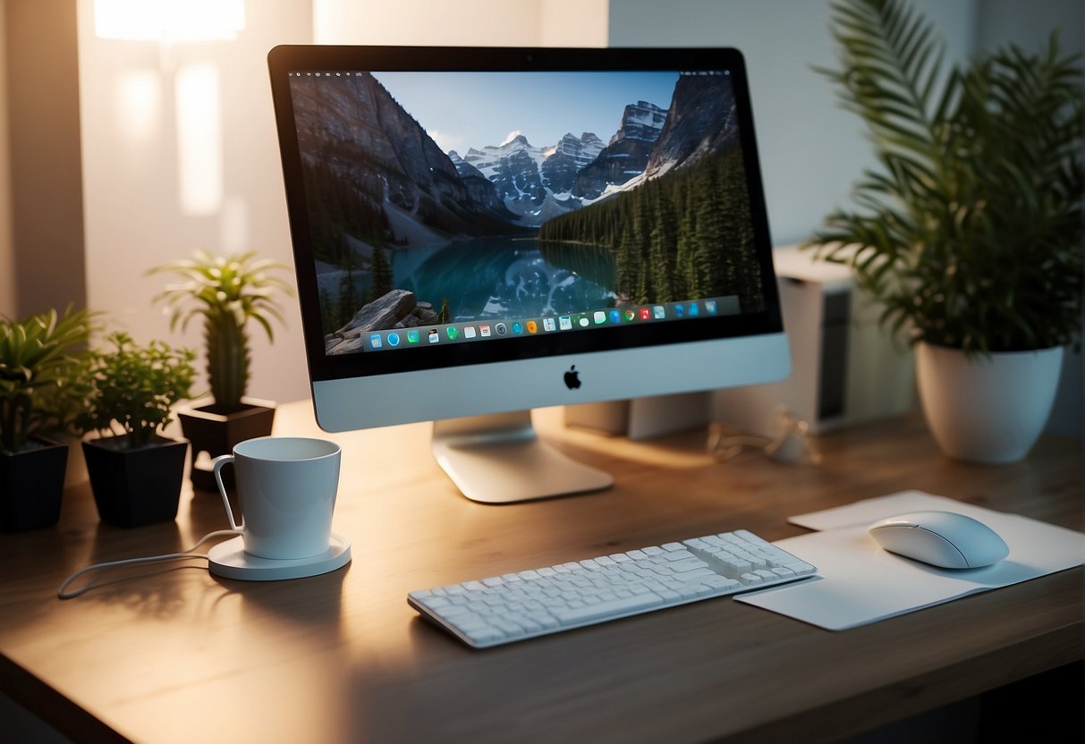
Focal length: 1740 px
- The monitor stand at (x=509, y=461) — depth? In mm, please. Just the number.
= 1878
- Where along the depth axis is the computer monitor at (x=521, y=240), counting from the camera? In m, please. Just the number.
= 1.753
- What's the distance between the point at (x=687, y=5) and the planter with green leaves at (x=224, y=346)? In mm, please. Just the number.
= 724
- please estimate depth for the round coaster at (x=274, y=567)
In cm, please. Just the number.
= 155.9
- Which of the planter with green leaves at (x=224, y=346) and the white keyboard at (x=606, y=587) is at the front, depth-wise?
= white keyboard
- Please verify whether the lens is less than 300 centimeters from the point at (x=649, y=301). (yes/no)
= Yes.
